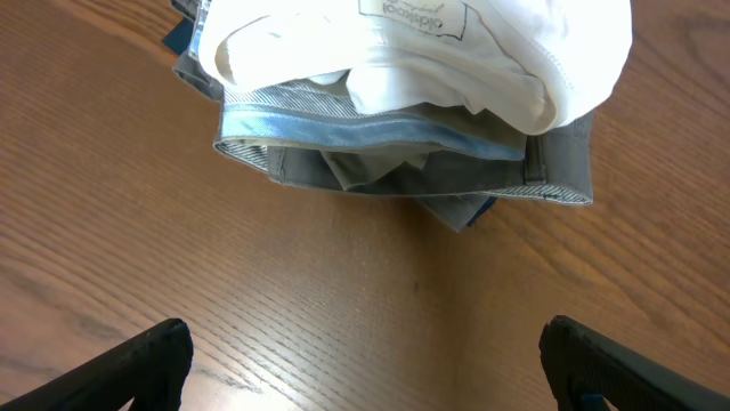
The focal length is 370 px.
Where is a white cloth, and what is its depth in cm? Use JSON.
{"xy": [520, 58], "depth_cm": 19.4}
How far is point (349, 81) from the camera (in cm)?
19.4
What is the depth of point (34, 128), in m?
0.281
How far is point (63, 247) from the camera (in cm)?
27.2
